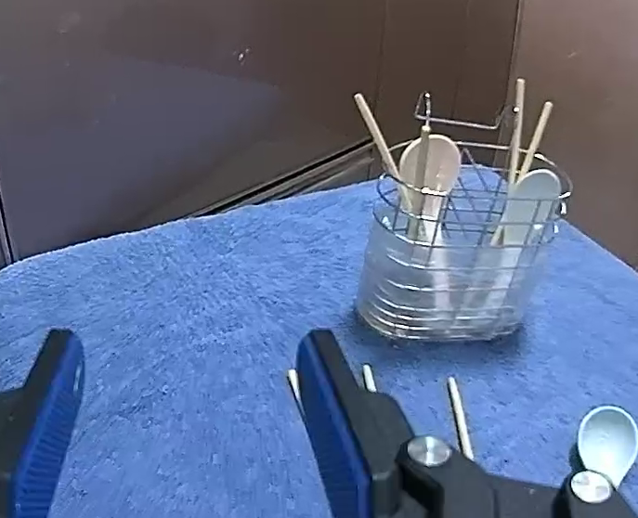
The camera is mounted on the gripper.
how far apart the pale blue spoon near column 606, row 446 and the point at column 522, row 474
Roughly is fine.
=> About 7 centimeters, straight-line.
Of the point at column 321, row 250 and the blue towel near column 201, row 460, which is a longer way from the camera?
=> The point at column 321, row 250 sits farther back.
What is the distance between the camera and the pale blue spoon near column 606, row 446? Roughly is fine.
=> Approximately 35 centimeters.
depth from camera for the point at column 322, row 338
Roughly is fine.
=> It's 12 centimeters away.
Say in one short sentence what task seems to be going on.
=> The gripper seems to be sorting chopsticks and spoons into a wire holder.
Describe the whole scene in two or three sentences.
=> A wire basket with a clear lining stands on a blue, fluffy cloth, holding pale spoons and light-coloured sticks. More sticks and a pale spoon lie on the cloth near the bottom of the view, partly hidden by a black and blue gripper. Behind the cloth is a dark brown, panelled surface.
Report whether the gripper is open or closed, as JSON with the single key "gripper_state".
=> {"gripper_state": "open"}
